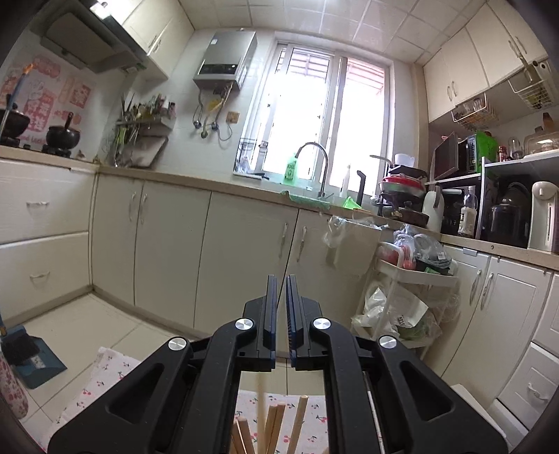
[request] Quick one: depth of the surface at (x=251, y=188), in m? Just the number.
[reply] 0.864
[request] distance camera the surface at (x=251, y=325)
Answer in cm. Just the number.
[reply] 7.8
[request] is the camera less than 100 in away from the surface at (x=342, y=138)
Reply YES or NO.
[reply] YES
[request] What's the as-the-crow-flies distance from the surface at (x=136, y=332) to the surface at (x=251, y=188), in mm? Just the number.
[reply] 918
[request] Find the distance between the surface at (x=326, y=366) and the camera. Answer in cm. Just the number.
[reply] 6.3
